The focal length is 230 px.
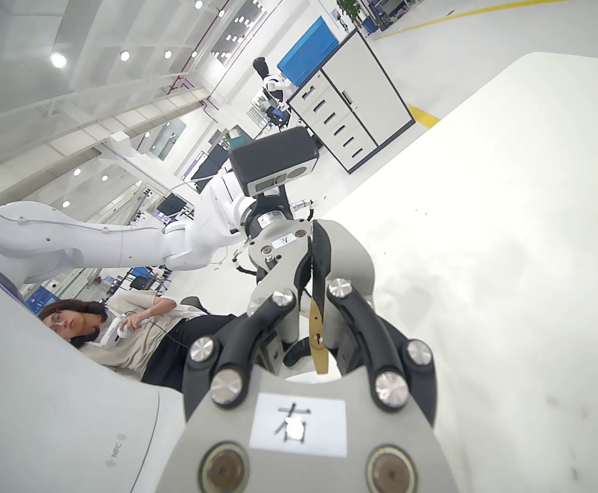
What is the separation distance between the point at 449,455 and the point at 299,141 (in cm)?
31.1

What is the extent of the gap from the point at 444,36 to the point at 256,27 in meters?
4.802

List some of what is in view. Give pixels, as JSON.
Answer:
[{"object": "keyhole", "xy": [318, 337]}]

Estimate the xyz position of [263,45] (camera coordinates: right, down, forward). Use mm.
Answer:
(-988, -4842, 5393)

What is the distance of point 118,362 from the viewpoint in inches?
42.14

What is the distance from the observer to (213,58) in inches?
220.86

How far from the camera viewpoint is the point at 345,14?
4.798 m

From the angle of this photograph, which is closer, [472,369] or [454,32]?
[472,369]

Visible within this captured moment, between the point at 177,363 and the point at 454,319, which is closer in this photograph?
the point at 454,319

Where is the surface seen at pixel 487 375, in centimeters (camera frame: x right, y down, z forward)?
(17.8, 13.5, 19.9)

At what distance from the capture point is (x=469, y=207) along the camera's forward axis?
315 mm

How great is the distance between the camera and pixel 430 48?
8.768ft

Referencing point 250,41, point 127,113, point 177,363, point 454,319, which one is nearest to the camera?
point 454,319

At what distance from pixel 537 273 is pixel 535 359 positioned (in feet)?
0.281

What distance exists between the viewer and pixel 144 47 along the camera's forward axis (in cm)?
406.1

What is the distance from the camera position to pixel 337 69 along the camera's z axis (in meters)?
1.674

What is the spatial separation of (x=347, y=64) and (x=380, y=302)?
1942 millimetres

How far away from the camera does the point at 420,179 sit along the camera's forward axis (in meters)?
0.425
